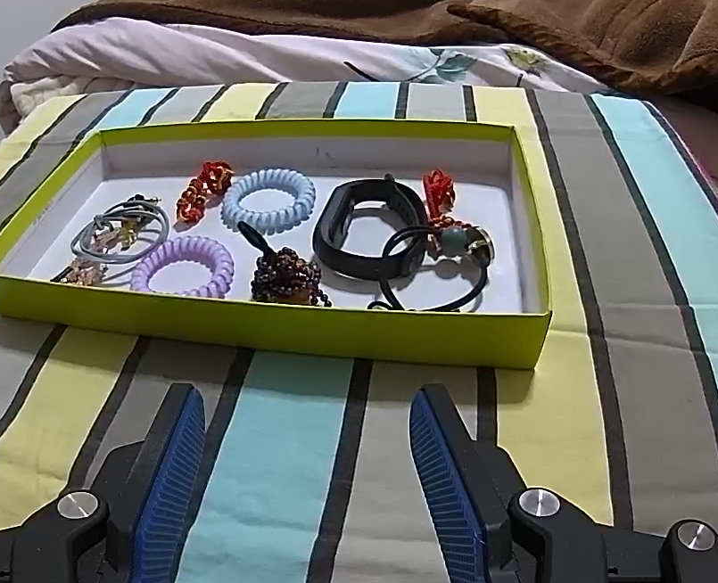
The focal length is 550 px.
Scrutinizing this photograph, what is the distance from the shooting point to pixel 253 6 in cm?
71.6

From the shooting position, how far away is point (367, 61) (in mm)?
573

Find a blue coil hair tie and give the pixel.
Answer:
(268, 200)

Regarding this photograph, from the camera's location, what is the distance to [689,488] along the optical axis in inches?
6.78

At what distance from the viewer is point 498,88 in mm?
416

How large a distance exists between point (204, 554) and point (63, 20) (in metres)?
0.87

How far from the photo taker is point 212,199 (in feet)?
1.05

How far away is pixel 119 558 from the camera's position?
66 millimetres

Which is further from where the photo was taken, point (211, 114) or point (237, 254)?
point (211, 114)

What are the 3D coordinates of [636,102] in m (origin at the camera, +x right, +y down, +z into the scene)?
(0.233, -0.151, 0.393)

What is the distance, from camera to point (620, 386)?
21.0 centimetres

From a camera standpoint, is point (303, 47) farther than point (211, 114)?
Yes

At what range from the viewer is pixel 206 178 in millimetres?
308

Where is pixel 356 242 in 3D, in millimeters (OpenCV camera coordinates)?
(-1, -25, 283)

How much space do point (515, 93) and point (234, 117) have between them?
0.737ft

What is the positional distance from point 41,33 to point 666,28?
5.061ft

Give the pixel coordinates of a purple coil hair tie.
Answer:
[182, 266]

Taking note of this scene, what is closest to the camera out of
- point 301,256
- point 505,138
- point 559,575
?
point 559,575

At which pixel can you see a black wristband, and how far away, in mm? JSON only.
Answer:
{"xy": [364, 222], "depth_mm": 295}

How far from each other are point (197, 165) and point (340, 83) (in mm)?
157

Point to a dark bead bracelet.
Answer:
(289, 280)
